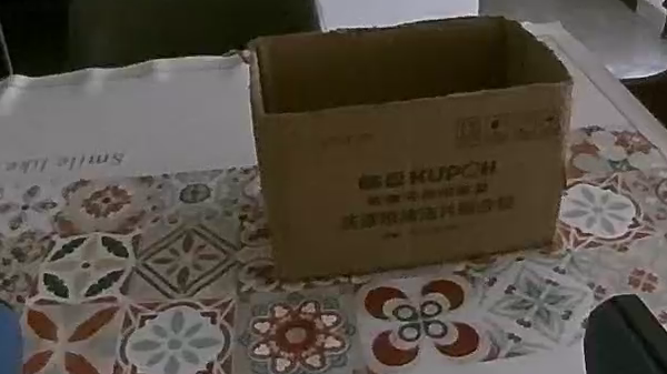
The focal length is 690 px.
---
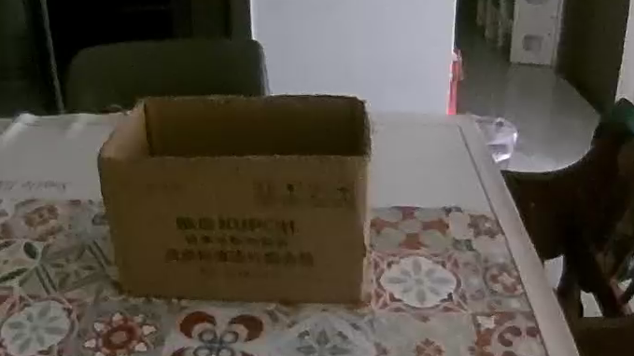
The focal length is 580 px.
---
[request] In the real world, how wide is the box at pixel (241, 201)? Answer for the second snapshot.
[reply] My estimate is 0.229 metres.
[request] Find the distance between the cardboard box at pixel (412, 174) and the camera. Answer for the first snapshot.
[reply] Close to 0.488 metres.
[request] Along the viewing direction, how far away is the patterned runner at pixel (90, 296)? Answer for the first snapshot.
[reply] It's roughly 0.535 metres from the lens.
